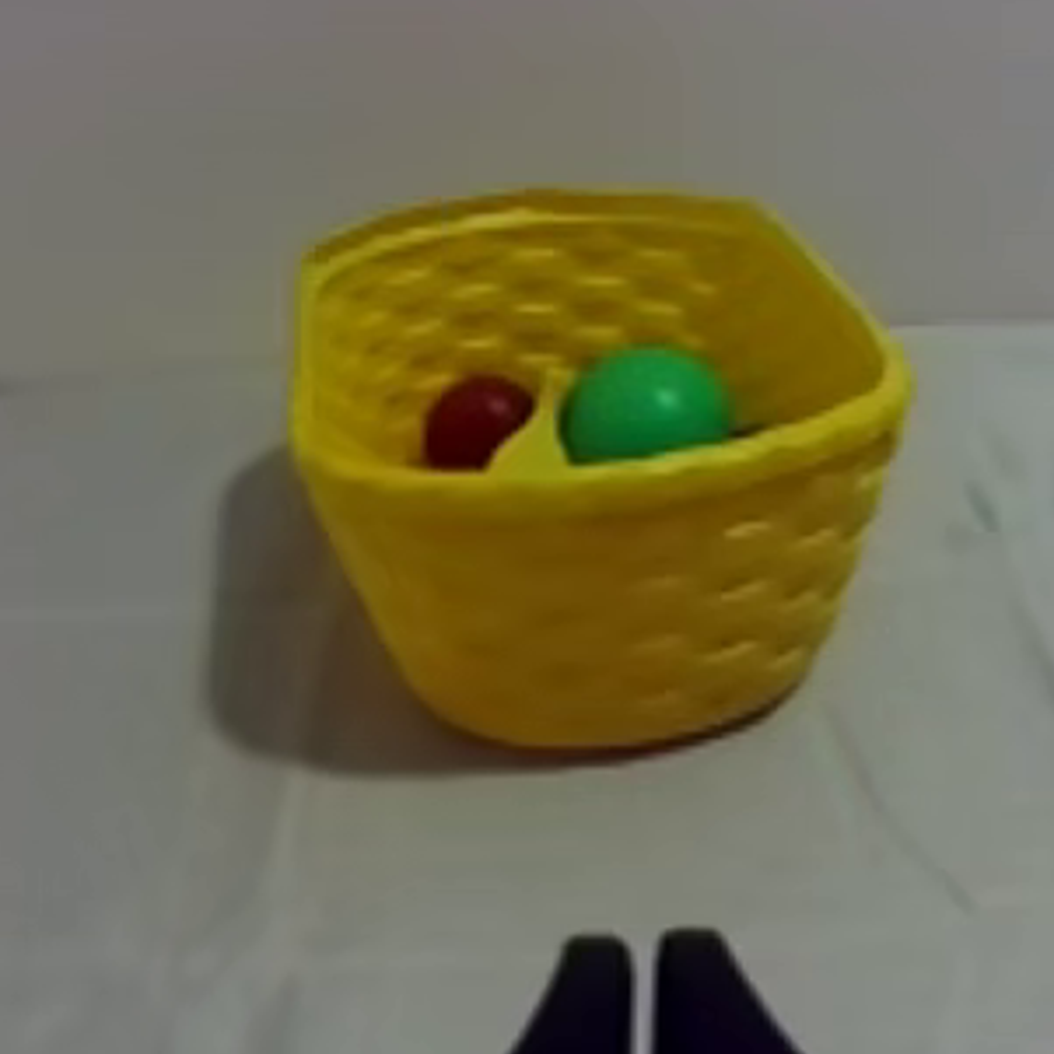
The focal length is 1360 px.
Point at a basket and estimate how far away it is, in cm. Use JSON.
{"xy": [597, 597], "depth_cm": 36.8}
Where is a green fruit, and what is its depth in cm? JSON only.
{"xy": [646, 407], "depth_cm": 48.5}
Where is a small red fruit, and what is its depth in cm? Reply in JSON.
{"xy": [481, 407], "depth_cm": 50.5}
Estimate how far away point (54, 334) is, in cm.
65.2
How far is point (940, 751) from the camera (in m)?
0.410
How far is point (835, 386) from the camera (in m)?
0.423
